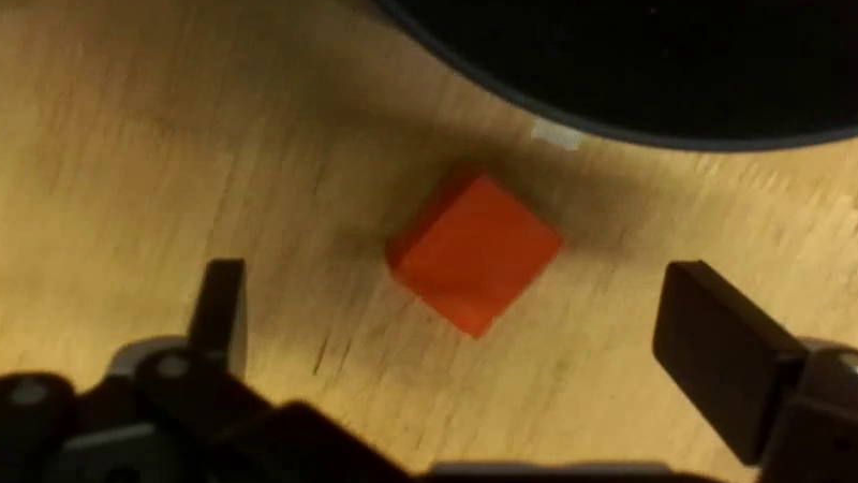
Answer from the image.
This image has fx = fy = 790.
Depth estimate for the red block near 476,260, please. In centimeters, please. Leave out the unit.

18.5

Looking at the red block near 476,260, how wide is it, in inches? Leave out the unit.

1.2

